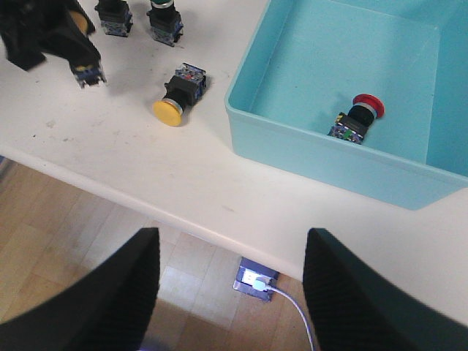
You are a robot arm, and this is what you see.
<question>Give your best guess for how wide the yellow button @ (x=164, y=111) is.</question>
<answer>4 cm</answer>
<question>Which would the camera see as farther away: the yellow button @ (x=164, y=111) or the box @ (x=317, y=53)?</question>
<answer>The box</answer>
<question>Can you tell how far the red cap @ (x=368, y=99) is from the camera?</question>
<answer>42 cm</answer>
